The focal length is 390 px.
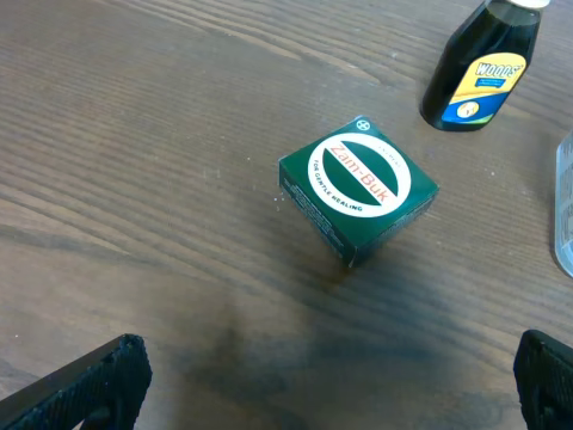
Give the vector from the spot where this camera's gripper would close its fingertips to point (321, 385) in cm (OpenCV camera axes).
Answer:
(0.8, 4.4, 8.2)

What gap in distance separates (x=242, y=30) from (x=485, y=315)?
10.40 inches

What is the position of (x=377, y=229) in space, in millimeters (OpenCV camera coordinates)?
(46, 8, 191)

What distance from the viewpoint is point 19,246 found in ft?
0.678

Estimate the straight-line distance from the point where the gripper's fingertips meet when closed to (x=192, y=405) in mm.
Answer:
103

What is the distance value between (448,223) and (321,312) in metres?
0.094

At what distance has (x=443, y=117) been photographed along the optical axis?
0.818 feet

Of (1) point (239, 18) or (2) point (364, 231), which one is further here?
(1) point (239, 18)

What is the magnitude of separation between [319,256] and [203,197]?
7.4cm

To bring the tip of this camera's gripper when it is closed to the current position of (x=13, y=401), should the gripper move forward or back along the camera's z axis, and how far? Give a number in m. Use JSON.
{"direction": "back", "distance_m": 0.028}

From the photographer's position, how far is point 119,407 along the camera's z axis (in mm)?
88

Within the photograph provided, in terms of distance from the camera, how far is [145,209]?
0.723 feet

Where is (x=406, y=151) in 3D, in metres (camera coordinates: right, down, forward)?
(0.080, -0.042, 0.250)

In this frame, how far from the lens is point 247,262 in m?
0.206

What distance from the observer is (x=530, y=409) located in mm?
72

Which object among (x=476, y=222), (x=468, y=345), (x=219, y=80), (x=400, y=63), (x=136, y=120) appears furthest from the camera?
(x=400, y=63)

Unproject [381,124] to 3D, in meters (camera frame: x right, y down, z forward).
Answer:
(0.065, -0.062, 0.261)

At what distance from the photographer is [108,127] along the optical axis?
249 mm

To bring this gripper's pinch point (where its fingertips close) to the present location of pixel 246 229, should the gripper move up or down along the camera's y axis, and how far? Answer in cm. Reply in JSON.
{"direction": "up", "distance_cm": 2.6}

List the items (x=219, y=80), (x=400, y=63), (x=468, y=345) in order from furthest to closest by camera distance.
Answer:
(x=400, y=63)
(x=219, y=80)
(x=468, y=345)

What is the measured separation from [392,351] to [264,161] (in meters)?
0.131

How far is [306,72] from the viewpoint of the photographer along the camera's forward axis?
0.284 m

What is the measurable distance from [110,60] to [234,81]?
0.285ft

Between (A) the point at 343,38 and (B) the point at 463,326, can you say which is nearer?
(B) the point at 463,326

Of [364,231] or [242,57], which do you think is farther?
[242,57]

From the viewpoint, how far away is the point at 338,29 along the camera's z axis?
31.3cm

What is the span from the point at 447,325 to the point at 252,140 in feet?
0.516
